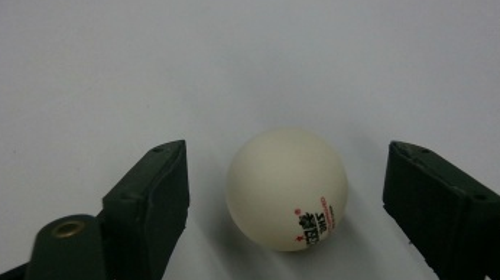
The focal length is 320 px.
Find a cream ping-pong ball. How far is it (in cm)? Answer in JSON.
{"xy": [288, 185], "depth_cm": 8.6}
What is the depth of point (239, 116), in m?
0.135
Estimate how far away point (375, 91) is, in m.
0.145
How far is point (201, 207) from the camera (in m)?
0.119
